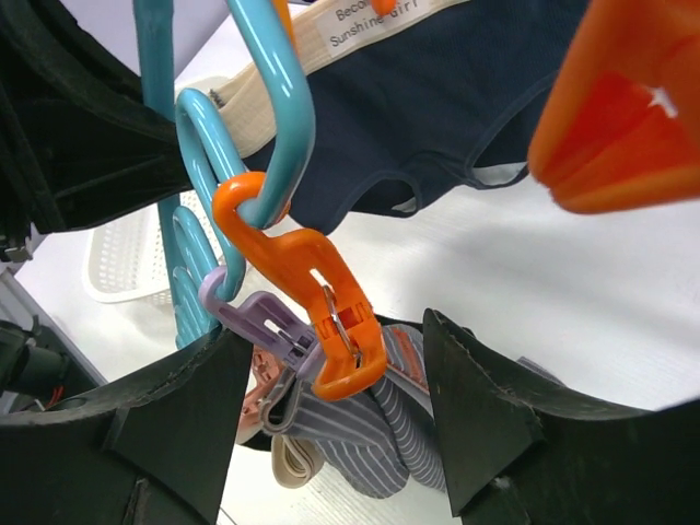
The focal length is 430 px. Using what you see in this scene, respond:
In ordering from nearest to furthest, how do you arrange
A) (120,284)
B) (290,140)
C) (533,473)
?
1. (533,473)
2. (290,140)
3. (120,284)

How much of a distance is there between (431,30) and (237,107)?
0.125m

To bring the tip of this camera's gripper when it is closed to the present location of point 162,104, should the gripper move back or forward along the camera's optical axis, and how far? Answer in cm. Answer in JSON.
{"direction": "forward", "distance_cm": 2.4}

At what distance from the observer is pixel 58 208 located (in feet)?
0.551

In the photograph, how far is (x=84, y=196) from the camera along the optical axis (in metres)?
0.178

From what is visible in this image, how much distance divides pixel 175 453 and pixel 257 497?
416mm

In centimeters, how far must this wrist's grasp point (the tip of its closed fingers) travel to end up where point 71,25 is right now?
13.9

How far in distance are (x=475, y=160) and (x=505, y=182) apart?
0.074m

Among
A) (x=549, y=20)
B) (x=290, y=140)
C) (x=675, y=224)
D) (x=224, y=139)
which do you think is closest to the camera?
(x=290, y=140)

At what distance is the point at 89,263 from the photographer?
55.6 cm

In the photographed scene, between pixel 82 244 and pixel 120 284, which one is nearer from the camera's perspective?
pixel 120 284

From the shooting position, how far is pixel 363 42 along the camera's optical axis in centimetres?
25.7

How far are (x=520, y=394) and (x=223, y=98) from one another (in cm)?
22.9

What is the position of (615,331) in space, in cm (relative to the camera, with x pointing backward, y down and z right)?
(-39.4, 6.1, 24.2)

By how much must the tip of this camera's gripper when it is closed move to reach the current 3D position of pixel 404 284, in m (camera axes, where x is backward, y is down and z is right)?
(-0.340, 0.002, 0.064)

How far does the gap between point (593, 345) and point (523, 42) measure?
0.897 feet

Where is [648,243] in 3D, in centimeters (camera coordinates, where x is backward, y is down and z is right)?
(-41.7, -2.2, 28.8)

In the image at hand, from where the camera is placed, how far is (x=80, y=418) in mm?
61

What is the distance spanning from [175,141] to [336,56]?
13.0 cm

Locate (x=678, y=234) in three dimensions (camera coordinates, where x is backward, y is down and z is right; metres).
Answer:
(-0.411, -0.030, 0.314)

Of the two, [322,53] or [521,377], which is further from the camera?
[322,53]

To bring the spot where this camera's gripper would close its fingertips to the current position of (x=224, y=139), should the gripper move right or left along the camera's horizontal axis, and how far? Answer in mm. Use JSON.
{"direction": "left", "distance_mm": 28}

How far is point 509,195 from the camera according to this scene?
0.492 m

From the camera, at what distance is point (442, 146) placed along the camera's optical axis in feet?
1.085

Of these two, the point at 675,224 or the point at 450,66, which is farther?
the point at 675,224

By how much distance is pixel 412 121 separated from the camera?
31.6 cm

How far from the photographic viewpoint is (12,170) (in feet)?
0.478
